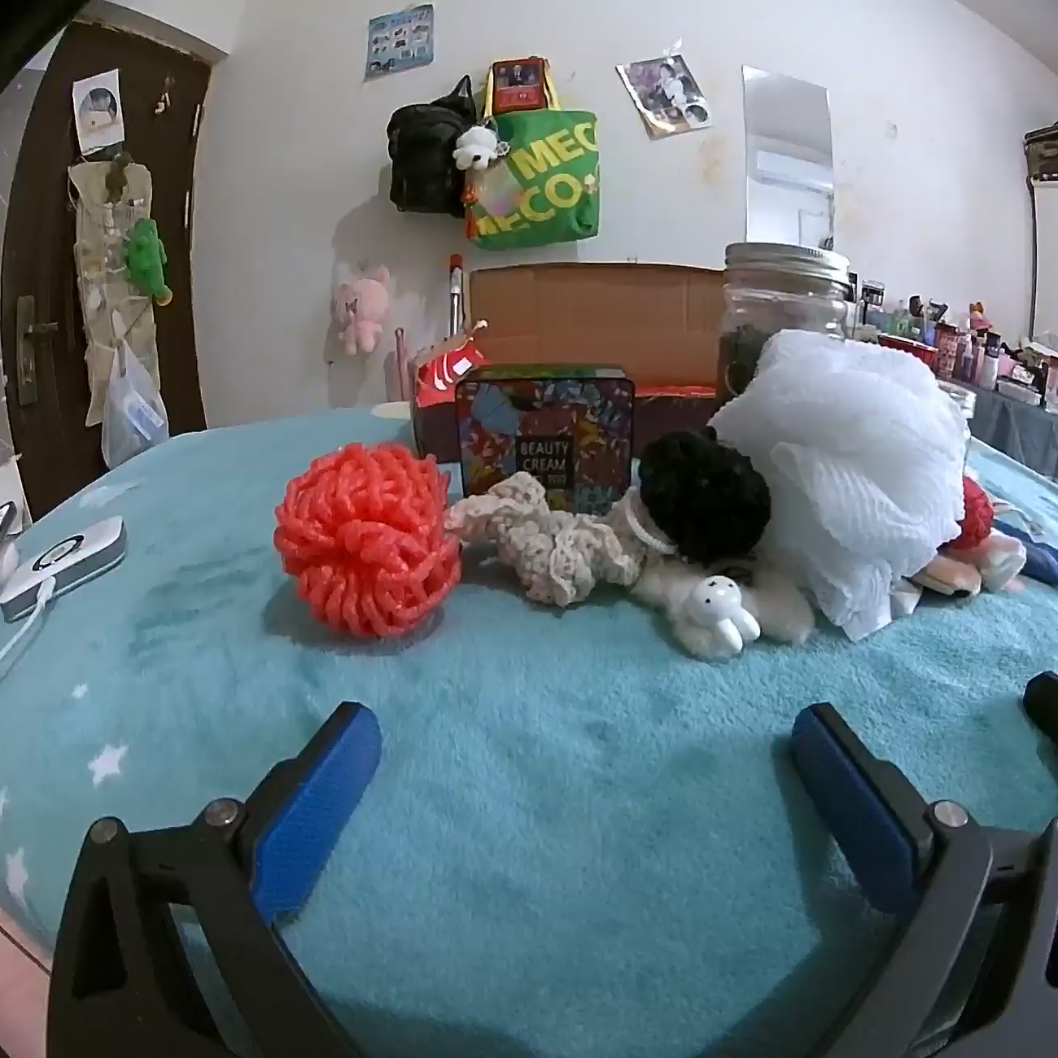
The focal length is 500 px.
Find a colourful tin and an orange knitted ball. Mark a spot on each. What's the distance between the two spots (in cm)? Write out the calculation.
Colourful tin: pixel (544, 432), depth ≈ 18.2 cm
Orange knitted ball: pixel (368, 542), depth ≈ 12.0 cm
Gap in the image plane ≈ 6.0 cm
Depth gap = 18.2 - 12.0 = 6.2 cm
Distance = √(gap in the image plane² + depth gap²) = √(6.0² + 6.2²) = 8.6 cm
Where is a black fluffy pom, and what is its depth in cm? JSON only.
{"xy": [706, 497], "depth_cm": 14.1}
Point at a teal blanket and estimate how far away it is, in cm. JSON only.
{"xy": [585, 732], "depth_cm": 11.1}
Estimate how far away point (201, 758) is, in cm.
9.1
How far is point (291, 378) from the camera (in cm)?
126.4
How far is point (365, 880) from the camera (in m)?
0.073
